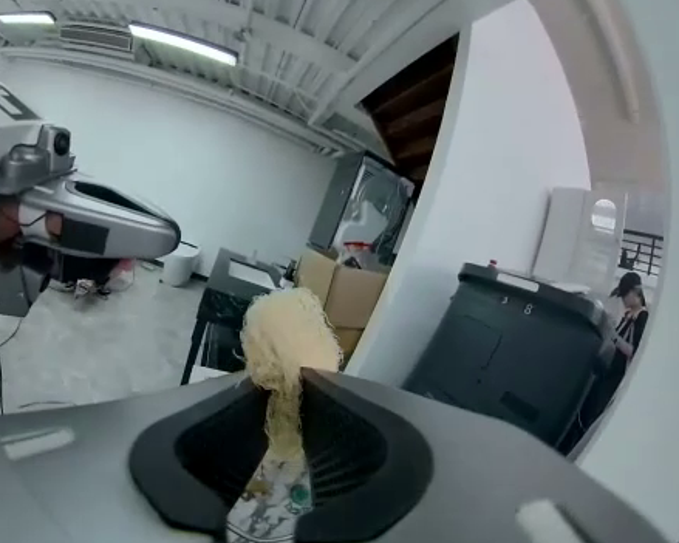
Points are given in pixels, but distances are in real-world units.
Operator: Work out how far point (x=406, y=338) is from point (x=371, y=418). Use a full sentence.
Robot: In the real scene, point (x=406, y=338) and point (x=371, y=418) are separated by 108.5 centimeters, point to point.
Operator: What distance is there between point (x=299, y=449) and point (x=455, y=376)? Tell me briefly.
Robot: Straight-line distance, point (x=299, y=449) to point (x=455, y=376): 80.4 centimeters.
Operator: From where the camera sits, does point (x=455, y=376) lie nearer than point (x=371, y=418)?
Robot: no
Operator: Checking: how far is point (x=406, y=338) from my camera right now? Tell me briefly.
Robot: The distance from the camera to point (x=406, y=338) is 107.9 centimeters.
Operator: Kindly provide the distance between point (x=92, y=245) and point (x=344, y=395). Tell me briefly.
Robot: Going straight from point (x=92, y=245) to point (x=344, y=395) covers 16.1 centimeters.
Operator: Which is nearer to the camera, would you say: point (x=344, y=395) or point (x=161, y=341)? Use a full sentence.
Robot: Weighing point (x=344, y=395) against point (x=161, y=341) for camera distance, the nearer is point (x=344, y=395).
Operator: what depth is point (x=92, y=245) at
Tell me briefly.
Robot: Looking through the camera, point (x=92, y=245) is about 9.2 centimeters away.
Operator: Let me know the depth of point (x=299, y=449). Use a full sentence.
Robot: From where the picture was taken, point (x=299, y=449) is about 10.4 centimeters away.
